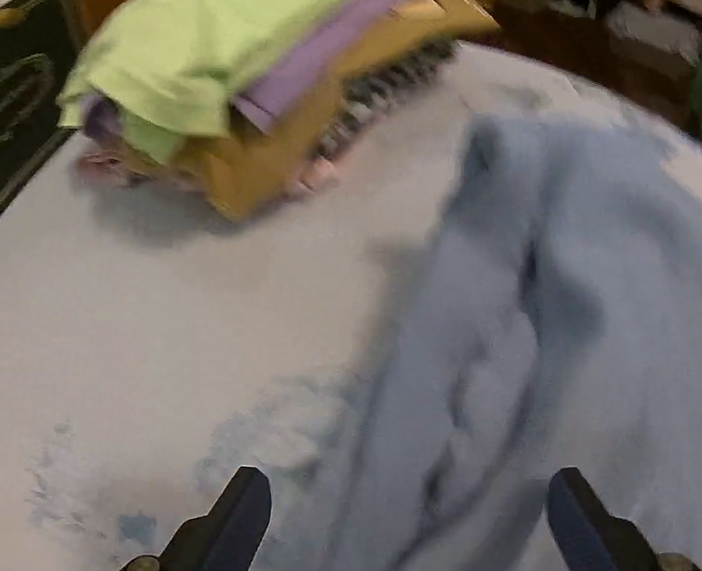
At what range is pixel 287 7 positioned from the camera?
0.219 metres

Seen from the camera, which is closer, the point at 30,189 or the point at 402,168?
the point at 402,168

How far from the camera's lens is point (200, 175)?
0.250 m

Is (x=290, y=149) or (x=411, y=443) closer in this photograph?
(x=411, y=443)

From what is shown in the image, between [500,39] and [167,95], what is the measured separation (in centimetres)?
274.2

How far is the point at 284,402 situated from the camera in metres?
0.212

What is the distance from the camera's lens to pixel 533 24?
8.448 ft

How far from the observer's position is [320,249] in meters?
0.271

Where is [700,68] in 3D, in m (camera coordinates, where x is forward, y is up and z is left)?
(1.551, 1.129, -1.587)

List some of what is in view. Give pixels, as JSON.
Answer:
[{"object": "light blue garment", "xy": [545, 340]}]

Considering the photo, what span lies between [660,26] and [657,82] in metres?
0.967

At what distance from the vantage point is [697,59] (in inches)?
97.79

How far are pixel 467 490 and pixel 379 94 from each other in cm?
24.9

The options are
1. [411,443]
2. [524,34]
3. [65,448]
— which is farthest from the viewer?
[524,34]

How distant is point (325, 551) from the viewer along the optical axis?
16.6 centimetres

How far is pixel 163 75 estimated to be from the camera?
18.2 cm

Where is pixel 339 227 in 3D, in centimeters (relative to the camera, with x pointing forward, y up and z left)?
(28.2, 3.6, 0.7)

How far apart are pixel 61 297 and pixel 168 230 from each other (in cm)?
8.9
